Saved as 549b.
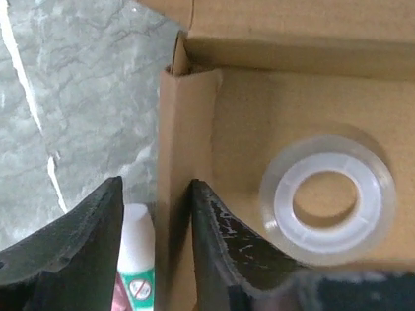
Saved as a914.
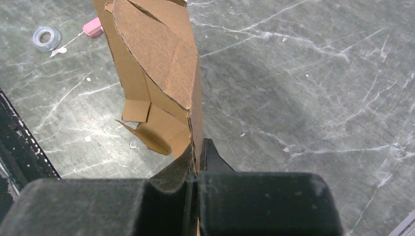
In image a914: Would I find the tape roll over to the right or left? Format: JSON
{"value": "left"}
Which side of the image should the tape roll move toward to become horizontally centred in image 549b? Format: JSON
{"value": "left"}
